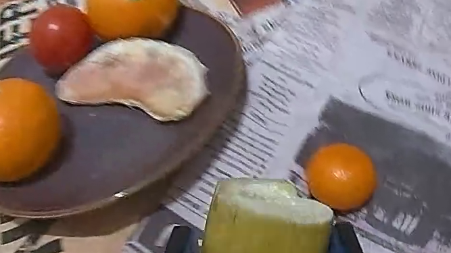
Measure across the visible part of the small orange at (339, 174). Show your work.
Real span: about 3.7 cm
Edge pixels: (310, 155), (372, 196)
Span in the image = sqrt((372 - 310)^2 + (196 - 155)^2) = 74 px
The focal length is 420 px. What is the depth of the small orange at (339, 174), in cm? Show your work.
Distance = focal length * real span / span in the image = 420 * 3.7 / 74 = 21.0 cm
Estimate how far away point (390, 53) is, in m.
0.26
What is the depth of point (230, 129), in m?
0.24
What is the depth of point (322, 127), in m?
0.24
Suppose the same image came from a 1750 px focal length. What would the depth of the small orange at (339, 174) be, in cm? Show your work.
Distance = focal length * real span / span in the image = 1750 * 3.7 / 74 = 87.5 cm
